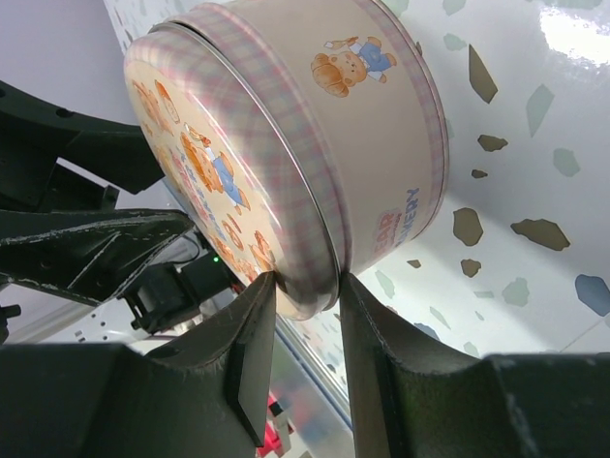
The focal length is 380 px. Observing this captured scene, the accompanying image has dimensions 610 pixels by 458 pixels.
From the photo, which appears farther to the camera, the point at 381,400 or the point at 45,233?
the point at 45,233

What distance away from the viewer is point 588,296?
125 millimetres

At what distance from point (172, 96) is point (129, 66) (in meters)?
0.036

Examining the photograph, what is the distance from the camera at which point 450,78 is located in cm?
13.0

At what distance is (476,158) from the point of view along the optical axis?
13.6 centimetres

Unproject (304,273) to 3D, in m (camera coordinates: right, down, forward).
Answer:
(0.000, 0.015, 0.127)

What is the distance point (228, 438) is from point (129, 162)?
0.683 ft

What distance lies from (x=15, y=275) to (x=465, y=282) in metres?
0.219

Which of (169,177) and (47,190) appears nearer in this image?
(169,177)

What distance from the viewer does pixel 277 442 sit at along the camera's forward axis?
43.61 inches

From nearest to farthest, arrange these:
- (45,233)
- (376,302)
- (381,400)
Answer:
(381,400)
(376,302)
(45,233)

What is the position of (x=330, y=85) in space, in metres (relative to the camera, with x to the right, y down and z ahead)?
(0.008, -0.044, 0.117)

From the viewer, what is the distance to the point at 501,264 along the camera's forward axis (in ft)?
0.492

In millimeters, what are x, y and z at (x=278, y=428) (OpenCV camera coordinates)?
(-75, 563, 1062)

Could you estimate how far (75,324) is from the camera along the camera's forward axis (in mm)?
481

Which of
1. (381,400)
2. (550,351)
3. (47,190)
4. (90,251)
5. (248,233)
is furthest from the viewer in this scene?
(47,190)

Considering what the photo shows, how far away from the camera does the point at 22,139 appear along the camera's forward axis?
22.2 centimetres

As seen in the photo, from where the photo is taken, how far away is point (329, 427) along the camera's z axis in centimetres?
56.4

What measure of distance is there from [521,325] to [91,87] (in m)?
0.652

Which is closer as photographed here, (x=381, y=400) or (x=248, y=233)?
(x=381, y=400)

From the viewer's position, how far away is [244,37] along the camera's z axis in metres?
0.117

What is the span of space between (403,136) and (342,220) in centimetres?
3.4

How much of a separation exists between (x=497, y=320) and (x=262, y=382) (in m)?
0.114
